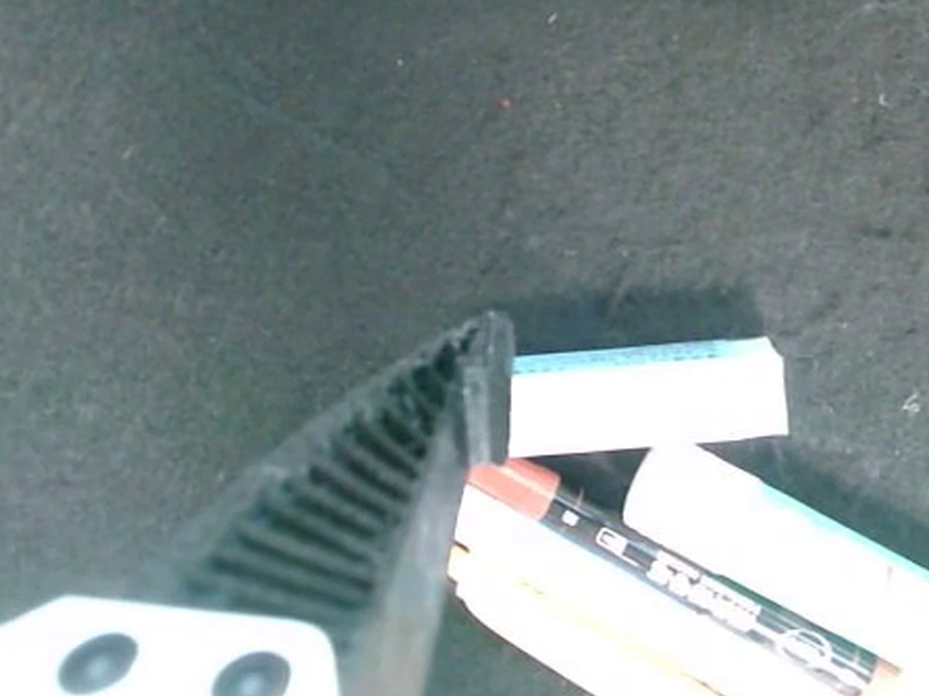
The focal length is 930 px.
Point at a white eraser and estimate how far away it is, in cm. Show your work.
Pixel: (709, 389)
Opposite edges: (642, 348), (649, 445)
Size in the image = √((649 - 642)² + (445 - 348)²) = 97 px
Actual size ≈ 1.9 cm
Depth = focal length · actual size / size in the image = 930 · 1.9 / 97 = 18.2 cm
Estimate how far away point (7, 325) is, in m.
0.200
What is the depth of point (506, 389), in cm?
13.5
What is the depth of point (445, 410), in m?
0.116
